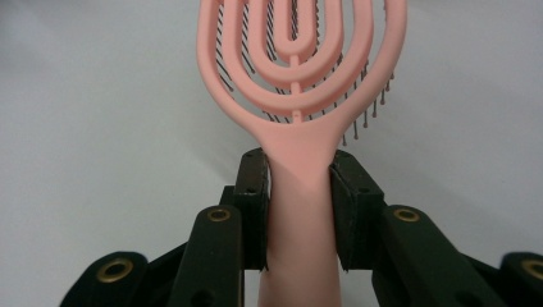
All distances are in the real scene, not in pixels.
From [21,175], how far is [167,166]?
0.100 meters

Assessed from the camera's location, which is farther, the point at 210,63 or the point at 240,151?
the point at 240,151

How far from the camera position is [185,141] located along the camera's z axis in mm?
174

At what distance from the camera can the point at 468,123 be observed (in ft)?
0.501

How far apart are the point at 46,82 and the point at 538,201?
0.321m

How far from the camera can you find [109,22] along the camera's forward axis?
0.234 m

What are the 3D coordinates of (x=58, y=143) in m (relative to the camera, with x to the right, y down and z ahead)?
(-0.144, -0.006, 0.186)

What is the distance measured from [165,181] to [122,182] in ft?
0.092

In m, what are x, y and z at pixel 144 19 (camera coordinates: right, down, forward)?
(-0.105, -0.111, 0.230)

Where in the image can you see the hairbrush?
(301, 77)

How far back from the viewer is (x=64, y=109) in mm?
199

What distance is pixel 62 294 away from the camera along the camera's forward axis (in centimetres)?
14.5

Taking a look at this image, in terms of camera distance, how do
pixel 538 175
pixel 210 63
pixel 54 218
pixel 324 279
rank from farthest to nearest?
pixel 54 218, pixel 538 175, pixel 210 63, pixel 324 279

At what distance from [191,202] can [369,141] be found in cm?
10.6

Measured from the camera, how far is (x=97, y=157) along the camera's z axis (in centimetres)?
17.7

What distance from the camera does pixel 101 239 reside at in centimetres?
15.4

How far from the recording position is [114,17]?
0.773ft

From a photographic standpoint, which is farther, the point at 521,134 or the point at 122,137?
the point at 122,137
